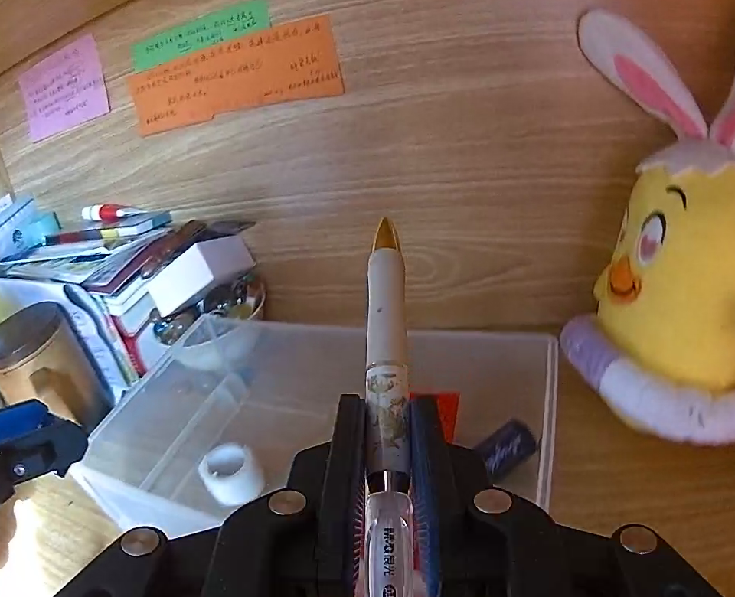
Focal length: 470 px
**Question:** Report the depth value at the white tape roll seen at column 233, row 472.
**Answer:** Close to 287 millimetres.

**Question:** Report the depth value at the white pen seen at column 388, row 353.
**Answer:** Close to 127 millimetres.

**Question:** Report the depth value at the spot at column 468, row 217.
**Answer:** Close to 365 millimetres.

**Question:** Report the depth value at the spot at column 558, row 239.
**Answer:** Close to 353 millimetres.

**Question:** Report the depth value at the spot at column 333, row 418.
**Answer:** Close to 341 millimetres.

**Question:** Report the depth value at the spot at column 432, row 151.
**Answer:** Close to 345 millimetres.

